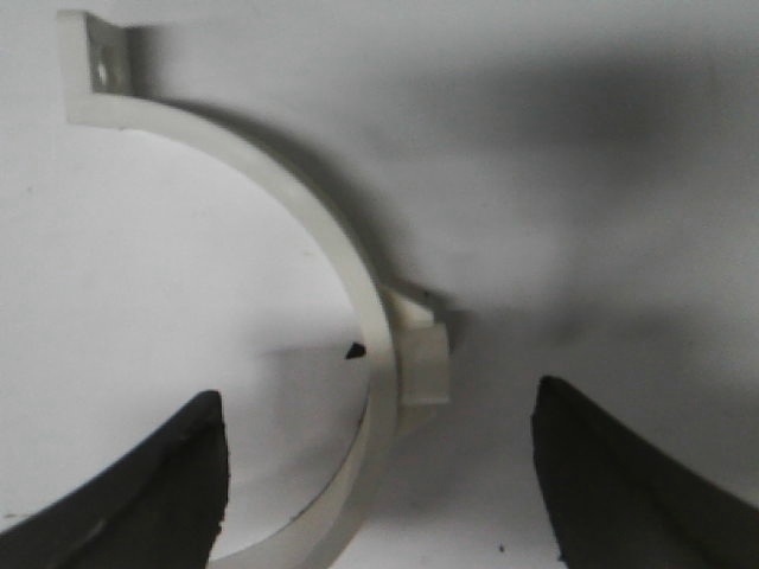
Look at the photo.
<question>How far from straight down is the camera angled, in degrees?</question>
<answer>11</answer>
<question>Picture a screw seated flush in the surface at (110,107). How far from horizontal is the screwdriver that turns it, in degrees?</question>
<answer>85</answer>
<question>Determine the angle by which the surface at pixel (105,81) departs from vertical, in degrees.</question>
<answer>2</answer>
